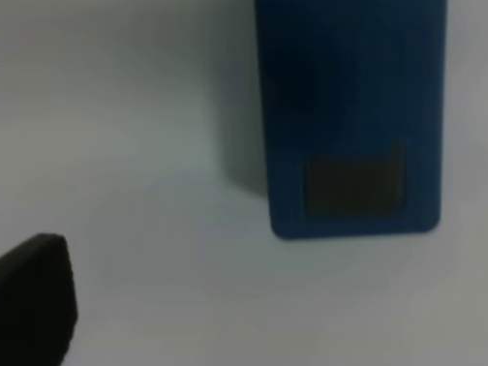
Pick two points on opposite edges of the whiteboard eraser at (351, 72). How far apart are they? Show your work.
Actual span: about 5.0 cm
Edge pixels: (259, 72), (443, 72)
Apparent span = 443 - 259 = 184 px
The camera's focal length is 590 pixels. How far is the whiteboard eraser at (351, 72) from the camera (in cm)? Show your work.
Depth = focal length * actual span / apparent span = 590 * 5.0 / 184 = 16.0 cm
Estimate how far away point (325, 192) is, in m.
0.170
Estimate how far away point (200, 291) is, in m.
0.210
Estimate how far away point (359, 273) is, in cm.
20.8
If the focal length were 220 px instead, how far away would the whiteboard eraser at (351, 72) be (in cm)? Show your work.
Depth = focal length * actual span / apparent span = 220 * 5.0 / 184 = 6.0 cm
